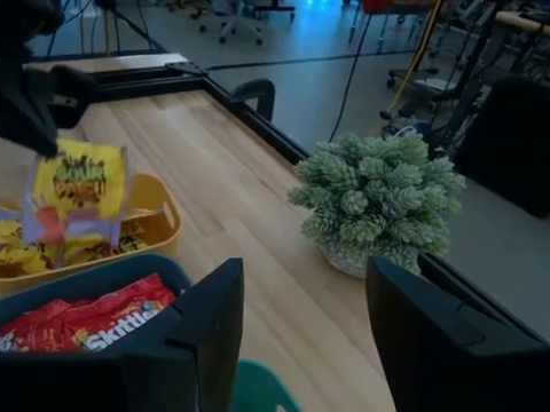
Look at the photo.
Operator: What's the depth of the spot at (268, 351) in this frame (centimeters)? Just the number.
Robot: 30.8
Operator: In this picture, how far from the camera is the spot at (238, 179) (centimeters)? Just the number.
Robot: 48.8
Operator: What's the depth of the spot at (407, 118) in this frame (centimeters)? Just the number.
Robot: 294.4
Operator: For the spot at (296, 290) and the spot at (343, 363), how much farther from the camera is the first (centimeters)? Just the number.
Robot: 5.0
